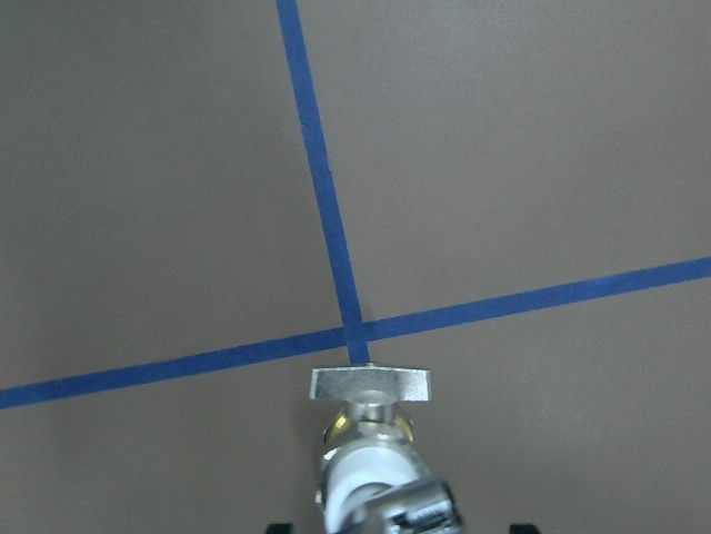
Input: Tell me the distance from the camera to the flat tab handle @ x=370, y=384. Use a full sentence.
Output: The picture puts the flat tab handle @ x=370, y=384 at a depth of 8.4 in.
Input: Guess how far the surface at x=373, y=145 is from the lens. Use a full sentence.
Output: In camera coordinates, the surface at x=373, y=145 has a depth of 10.3 in.
Input: Find the depth of the surface at x=328, y=457. Use a full sentence.
Output: From the lens, the surface at x=328, y=457 is about 7.7 in away.
Input: please estimate depth for the surface at x=251, y=340
Use a full sentence.
Output: The surface at x=251, y=340 is at a depth of 10.4 in.
Input: Work out how far the surface at x=636, y=358 is from the camera's viewpoint. Use a full sentence.
Output: The range from the camera to the surface at x=636, y=358 is 10.4 in.
Input: How distant is the surface at x=251, y=340 from the flat tab handle @ x=370, y=384? Use a full sentence.
Output: In the real scene, the flat tab handle @ x=370, y=384 and the surface at x=251, y=340 are separated by 3.1 in, point to point.
Input: What is the distance between the camera and the surface at x=486, y=109? Use a full sentence.
Output: The picture puts the surface at x=486, y=109 at a depth of 10.3 in.
